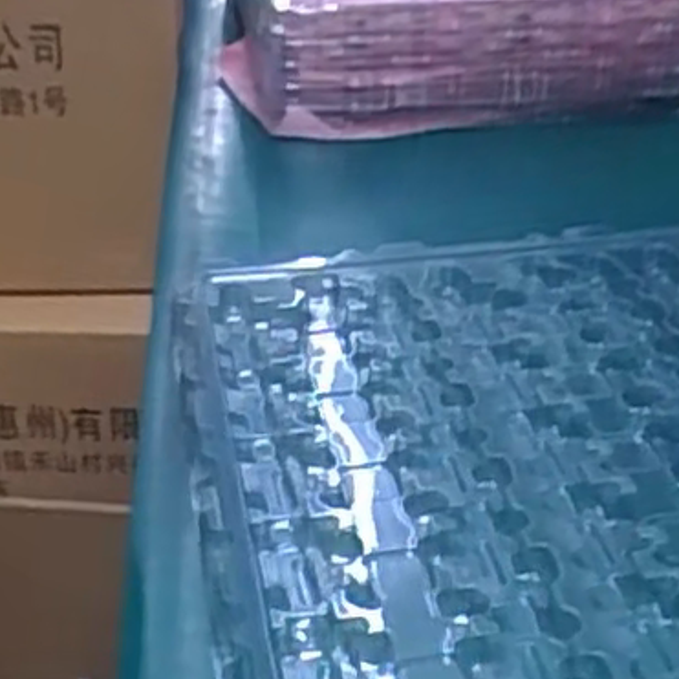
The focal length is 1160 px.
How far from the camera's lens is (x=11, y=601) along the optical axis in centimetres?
74.8

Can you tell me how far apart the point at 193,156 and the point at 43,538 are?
0.252m

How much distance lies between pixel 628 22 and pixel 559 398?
0.343 metres

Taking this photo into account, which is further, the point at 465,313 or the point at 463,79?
the point at 463,79

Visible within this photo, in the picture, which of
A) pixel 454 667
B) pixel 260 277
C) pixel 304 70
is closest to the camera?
pixel 454 667

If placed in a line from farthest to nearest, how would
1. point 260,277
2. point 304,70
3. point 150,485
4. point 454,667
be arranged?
point 304,70
point 260,277
point 150,485
point 454,667

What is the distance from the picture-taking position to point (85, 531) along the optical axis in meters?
0.698

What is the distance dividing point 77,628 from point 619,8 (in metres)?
0.517

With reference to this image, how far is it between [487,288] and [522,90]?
22.2cm

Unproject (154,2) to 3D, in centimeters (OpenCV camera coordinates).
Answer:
(-13.3, -24.2, 84.6)

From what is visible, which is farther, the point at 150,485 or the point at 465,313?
the point at 465,313

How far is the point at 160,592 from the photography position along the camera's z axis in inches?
13.99

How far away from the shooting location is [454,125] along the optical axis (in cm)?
69.2

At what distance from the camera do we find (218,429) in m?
0.405

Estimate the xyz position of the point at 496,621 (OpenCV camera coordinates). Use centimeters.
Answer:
(4.7, 8.4, 34.4)

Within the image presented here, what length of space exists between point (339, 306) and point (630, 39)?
308mm

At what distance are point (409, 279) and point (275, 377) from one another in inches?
3.53

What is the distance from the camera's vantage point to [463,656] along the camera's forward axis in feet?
1.103

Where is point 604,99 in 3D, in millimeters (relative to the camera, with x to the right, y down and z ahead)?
(158, -143, 706)

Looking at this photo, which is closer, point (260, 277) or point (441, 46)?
point (260, 277)

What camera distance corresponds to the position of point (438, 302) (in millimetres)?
500

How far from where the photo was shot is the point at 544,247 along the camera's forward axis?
0.524 meters

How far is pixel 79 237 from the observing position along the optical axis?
849mm
